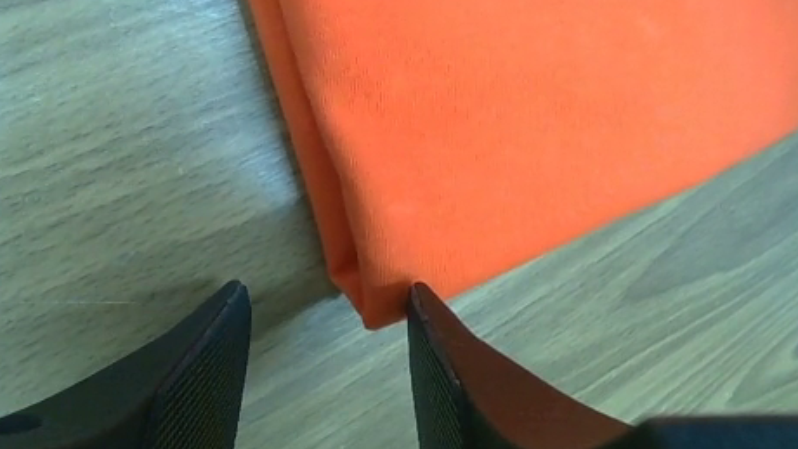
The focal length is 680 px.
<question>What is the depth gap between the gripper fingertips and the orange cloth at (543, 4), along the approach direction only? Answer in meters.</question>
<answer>0.062 m.</answer>
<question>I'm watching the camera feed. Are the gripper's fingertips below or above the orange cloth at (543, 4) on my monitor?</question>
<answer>Below.</answer>
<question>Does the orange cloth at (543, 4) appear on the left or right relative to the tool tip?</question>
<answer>Right.</answer>
